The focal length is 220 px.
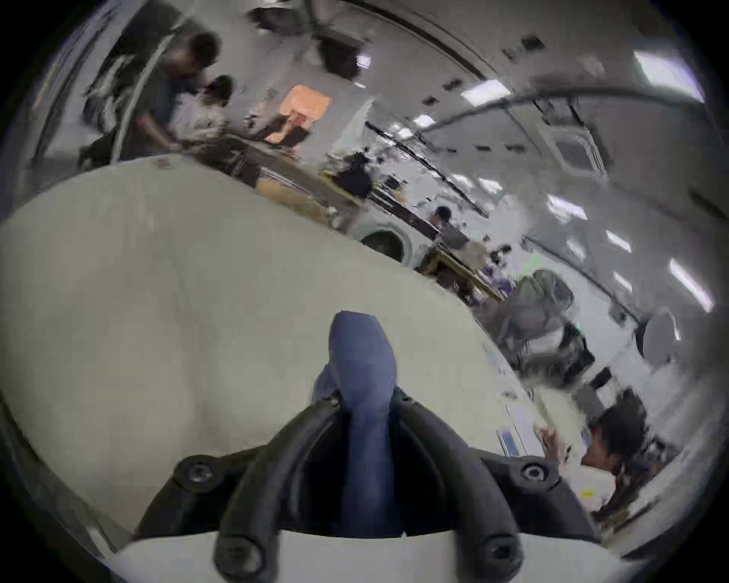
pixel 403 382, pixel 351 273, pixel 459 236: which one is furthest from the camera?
pixel 459 236

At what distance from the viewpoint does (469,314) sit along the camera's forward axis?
4.119ft

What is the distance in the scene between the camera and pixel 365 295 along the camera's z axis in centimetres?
68.7

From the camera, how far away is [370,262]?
1001 millimetres

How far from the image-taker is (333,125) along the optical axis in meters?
4.619

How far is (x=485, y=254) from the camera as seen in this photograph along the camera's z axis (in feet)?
5.231

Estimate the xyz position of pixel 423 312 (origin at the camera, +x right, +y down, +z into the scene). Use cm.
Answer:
(23.5, 8.0, 84.3)

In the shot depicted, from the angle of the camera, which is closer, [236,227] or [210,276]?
[210,276]

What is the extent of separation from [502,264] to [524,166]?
425.6 cm

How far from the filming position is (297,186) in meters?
1.109

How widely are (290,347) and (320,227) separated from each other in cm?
80.4

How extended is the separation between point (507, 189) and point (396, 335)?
7.501 metres

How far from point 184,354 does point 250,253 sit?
0.347 meters

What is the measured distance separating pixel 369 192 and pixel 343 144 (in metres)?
5.568

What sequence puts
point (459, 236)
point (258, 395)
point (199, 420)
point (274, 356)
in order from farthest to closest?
point (459, 236), point (274, 356), point (258, 395), point (199, 420)

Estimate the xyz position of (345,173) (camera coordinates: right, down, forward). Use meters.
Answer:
(-0.119, -0.738, 1.209)

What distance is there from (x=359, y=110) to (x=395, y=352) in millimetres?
6500

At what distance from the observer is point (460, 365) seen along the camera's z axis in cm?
64.2

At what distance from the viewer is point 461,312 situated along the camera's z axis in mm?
1157

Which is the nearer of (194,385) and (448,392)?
(194,385)

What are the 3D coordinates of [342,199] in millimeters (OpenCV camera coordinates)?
(-126, -527, 1147)

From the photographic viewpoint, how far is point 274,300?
432 mm
